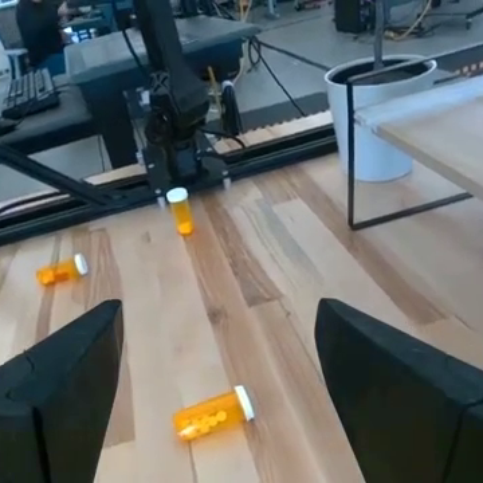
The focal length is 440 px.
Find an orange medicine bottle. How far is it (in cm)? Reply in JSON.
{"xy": [224, 411], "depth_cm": 35.2}
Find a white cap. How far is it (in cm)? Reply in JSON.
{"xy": [239, 388], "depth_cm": 35.2}
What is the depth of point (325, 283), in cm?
46.7
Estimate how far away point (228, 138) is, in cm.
81.8
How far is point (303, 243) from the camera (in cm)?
53.3
